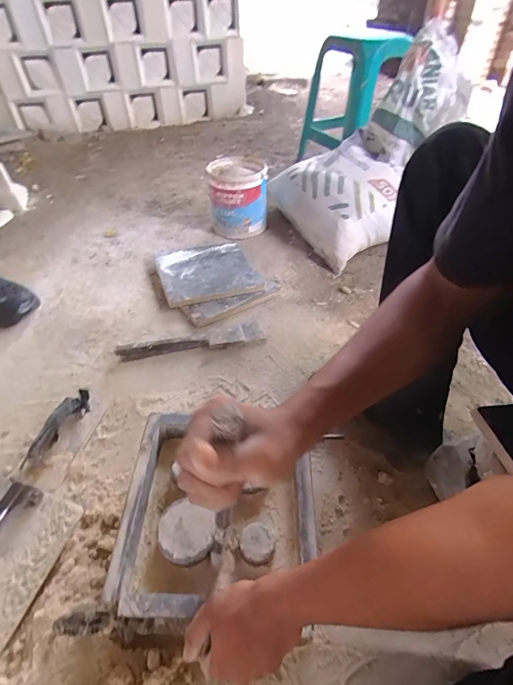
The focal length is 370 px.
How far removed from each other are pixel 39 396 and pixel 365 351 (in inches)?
25.59

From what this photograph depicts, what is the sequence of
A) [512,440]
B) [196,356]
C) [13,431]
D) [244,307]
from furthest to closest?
[244,307] → [196,356] → [13,431] → [512,440]

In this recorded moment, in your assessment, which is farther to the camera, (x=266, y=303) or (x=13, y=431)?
(x=266, y=303)

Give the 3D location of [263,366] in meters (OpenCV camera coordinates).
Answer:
(0.015, 0.051, 0.787)

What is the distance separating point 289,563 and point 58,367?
1.952ft

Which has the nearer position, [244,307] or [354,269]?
[244,307]

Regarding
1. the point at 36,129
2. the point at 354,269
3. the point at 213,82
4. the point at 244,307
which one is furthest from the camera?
the point at 213,82

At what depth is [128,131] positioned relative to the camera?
2.035m

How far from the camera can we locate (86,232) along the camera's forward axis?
112.6cm

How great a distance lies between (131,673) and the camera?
42.2 cm

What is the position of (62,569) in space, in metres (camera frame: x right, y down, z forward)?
(-0.258, 0.301, 0.489)

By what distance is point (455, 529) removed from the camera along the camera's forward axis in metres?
0.221

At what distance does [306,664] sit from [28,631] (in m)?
0.349

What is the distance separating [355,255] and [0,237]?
106.4 cm

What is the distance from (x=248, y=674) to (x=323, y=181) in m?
1.058

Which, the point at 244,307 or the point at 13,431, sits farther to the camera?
the point at 244,307

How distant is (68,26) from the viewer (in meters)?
1.724

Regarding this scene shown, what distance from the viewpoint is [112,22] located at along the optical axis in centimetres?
188.8

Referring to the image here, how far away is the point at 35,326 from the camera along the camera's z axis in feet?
2.758

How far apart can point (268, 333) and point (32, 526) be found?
0.552 m

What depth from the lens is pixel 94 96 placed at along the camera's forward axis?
6.343 ft

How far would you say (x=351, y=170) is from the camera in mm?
1026

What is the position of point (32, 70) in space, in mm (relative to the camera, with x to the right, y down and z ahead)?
(-998, -1206, 1635)
